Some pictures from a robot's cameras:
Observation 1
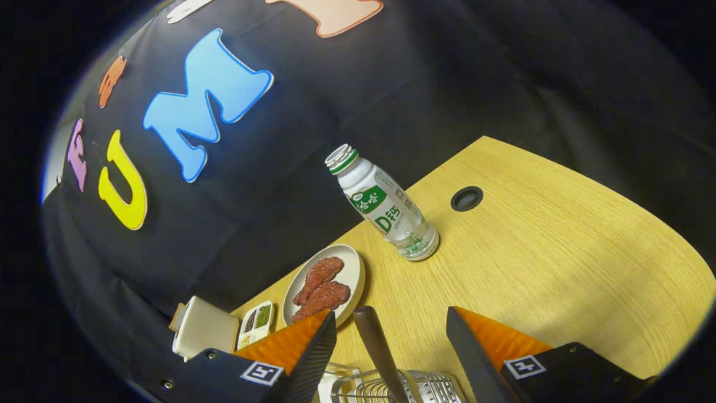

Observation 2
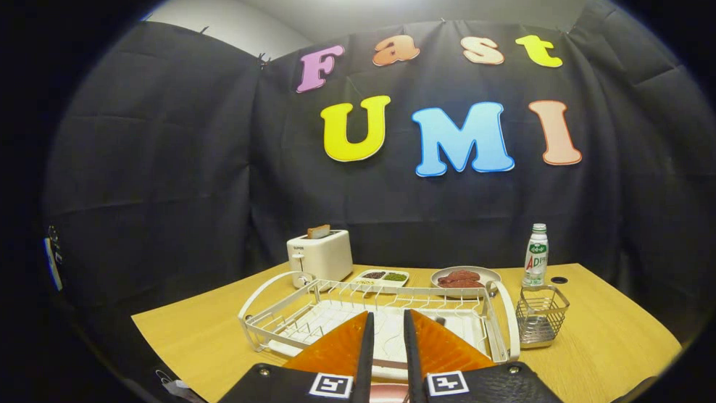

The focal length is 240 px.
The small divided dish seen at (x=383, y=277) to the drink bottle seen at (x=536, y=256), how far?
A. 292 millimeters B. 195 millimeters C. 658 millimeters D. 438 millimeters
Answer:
D
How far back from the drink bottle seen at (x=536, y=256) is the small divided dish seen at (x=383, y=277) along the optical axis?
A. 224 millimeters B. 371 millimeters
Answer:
A
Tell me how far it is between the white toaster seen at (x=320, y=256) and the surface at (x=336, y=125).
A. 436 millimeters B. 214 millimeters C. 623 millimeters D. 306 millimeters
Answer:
C
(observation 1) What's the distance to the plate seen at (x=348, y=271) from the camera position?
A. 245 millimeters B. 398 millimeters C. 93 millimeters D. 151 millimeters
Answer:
B
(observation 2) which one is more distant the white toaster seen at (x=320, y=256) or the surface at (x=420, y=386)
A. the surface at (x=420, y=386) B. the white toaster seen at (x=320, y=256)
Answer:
B
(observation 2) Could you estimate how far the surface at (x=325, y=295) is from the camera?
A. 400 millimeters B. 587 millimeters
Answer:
B
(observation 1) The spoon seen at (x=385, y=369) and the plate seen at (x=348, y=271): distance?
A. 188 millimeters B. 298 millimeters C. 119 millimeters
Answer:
B
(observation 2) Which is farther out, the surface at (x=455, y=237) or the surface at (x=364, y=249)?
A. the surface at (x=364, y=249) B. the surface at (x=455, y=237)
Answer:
A
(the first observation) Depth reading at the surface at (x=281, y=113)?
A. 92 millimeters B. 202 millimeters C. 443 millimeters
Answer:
C
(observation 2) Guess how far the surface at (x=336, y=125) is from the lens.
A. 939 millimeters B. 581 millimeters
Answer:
A
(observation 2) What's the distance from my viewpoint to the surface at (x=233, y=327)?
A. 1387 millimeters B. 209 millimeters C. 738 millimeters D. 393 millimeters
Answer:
D
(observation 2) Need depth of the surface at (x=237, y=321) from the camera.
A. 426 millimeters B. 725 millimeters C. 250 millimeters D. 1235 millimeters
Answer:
A
